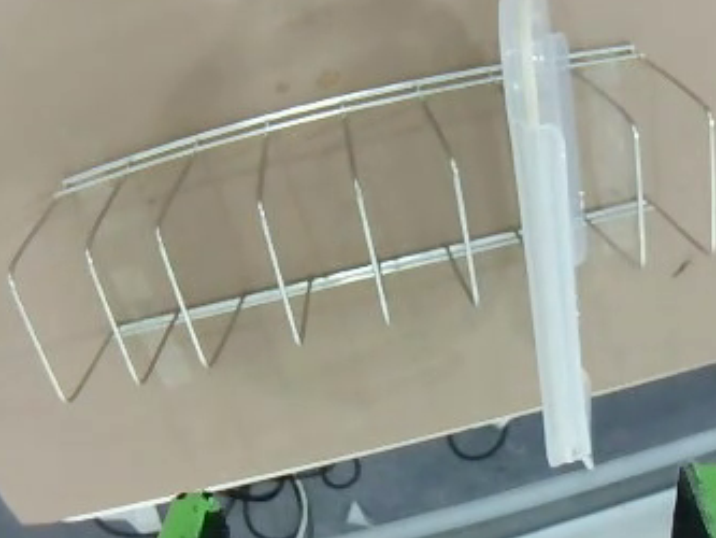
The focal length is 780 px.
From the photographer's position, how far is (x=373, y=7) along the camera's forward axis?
0.359 m

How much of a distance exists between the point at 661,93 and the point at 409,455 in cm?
127.7

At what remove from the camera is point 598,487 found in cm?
161.1

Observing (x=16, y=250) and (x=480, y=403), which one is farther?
(x=480, y=403)

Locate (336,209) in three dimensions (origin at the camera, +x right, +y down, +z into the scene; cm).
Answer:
(-1.1, -3.0, 40.0)

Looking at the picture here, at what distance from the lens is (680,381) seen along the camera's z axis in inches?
60.26

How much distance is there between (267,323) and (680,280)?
0.236m

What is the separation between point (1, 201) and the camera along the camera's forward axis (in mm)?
387

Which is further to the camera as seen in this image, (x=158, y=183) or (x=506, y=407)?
(x=506, y=407)

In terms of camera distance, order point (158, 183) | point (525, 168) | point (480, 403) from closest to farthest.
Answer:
point (525, 168), point (158, 183), point (480, 403)

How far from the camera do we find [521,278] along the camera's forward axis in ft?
1.378

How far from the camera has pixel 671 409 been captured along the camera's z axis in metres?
1.561

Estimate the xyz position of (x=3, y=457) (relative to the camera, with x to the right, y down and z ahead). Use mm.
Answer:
(-229, 113, 454)

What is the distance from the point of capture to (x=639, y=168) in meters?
0.393

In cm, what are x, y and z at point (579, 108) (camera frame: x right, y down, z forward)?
(11.0, -8.3, 38.2)

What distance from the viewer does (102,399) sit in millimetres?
440

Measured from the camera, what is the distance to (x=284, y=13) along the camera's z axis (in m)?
0.359

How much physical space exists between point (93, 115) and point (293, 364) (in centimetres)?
17.4

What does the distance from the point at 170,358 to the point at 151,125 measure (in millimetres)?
131

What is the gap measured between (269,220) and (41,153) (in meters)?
0.125

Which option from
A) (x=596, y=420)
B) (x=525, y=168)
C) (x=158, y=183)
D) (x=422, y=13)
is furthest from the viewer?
(x=596, y=420)

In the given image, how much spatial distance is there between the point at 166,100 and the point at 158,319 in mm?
120

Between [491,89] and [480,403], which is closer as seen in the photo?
[491,89]
